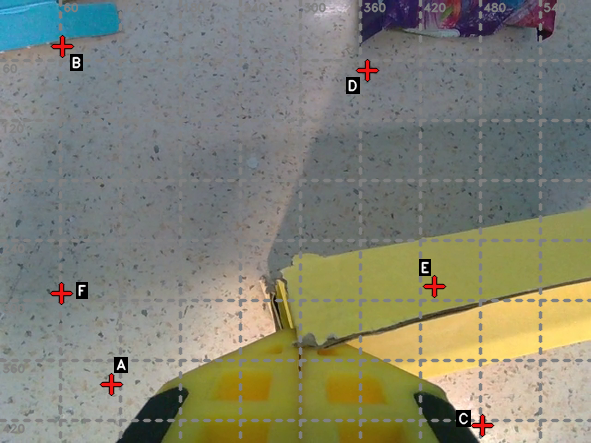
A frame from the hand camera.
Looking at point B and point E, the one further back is point B.
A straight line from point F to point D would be 25.2 centimeters long.
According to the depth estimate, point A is 21.0 centimeters from the camera.
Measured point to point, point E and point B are 28.3 centimeters apart.
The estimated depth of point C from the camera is 22.5 centimeters.
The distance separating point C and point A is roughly 23.0 centimeters.
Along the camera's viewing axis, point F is 21.6 centimeters out.
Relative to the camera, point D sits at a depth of 26.1 centimeters.
